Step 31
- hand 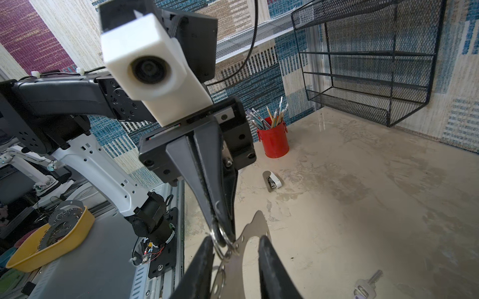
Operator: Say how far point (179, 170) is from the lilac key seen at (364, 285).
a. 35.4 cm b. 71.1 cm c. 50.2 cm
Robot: a
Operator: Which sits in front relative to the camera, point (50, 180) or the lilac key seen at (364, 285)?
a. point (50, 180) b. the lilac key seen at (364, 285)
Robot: b
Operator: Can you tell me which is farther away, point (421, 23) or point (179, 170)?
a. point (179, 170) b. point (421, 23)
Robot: b
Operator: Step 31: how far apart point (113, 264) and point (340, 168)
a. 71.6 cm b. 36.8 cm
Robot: a
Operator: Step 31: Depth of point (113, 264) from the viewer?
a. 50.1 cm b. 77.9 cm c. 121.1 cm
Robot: a
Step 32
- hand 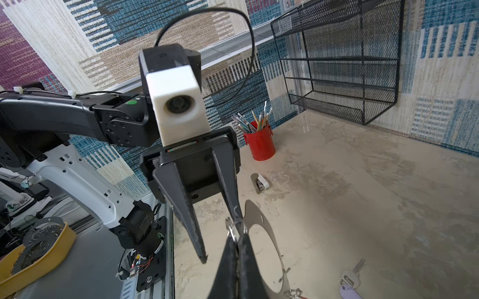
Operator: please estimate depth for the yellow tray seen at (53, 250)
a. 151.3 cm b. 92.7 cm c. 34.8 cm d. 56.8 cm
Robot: d
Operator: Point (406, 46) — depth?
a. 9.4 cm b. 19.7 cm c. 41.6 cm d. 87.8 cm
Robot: c
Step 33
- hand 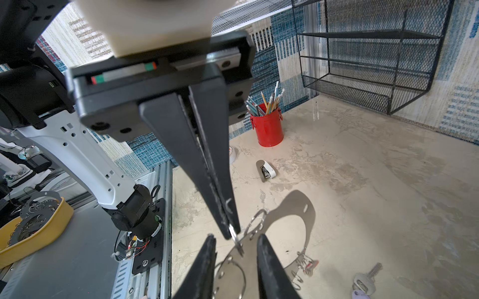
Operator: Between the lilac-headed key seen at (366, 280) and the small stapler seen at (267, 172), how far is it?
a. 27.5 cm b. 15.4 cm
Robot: a
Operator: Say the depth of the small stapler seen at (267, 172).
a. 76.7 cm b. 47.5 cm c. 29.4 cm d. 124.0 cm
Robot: b
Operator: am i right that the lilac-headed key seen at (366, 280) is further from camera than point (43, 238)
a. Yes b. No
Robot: b
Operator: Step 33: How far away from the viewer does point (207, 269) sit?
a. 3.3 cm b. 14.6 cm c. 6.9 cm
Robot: c
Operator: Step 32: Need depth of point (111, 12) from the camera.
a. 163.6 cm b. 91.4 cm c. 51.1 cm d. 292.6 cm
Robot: c
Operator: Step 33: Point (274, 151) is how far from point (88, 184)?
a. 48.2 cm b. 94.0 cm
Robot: a
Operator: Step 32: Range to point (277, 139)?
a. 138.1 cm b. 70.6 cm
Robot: b
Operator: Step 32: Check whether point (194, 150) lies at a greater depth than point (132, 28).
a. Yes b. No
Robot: b
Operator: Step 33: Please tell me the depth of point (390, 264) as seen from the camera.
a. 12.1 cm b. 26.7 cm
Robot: b
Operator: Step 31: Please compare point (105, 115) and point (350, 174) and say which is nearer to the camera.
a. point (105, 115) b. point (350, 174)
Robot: a
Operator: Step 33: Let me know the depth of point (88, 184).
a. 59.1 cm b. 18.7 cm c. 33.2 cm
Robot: c
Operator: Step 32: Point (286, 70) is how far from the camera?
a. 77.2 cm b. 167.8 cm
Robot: a
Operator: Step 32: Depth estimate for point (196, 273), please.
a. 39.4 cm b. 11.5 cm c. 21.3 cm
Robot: a
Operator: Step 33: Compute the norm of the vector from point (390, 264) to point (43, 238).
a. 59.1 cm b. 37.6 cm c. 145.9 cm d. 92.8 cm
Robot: d
